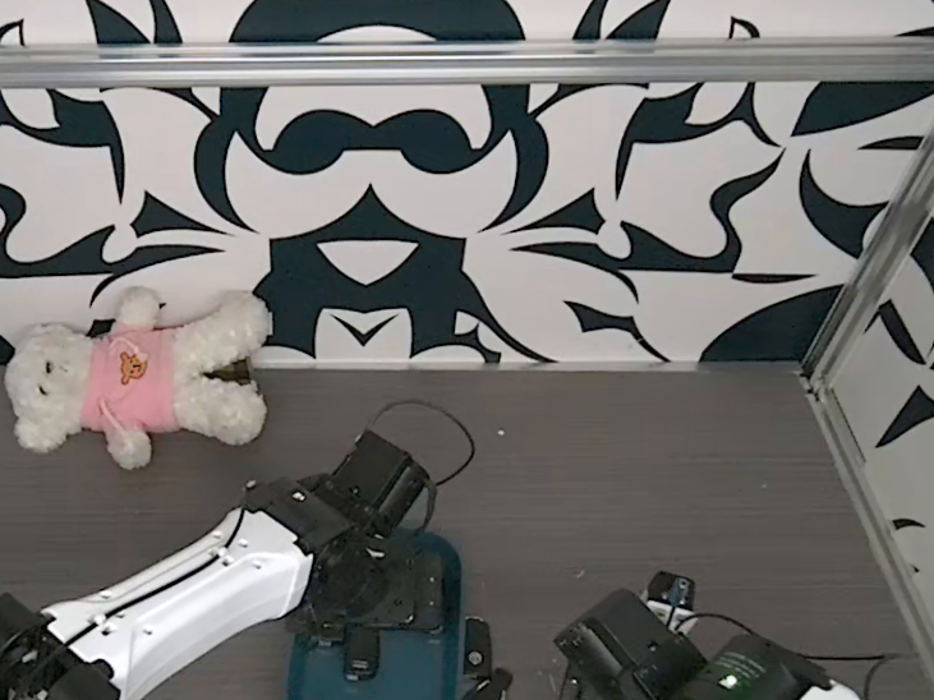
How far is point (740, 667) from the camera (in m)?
0.58
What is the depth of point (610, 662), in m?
0.64
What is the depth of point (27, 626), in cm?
49.9
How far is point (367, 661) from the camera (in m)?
0.95
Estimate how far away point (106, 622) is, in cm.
51.9
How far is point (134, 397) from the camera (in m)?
1.10
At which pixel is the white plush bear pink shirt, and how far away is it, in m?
(130, 382), 1.101 m
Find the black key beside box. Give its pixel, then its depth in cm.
(487, 695), 94.6 cm
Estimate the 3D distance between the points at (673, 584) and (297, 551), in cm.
31.6
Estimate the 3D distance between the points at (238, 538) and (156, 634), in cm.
9.6
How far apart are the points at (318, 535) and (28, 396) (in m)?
0.59
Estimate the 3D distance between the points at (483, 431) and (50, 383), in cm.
50.6
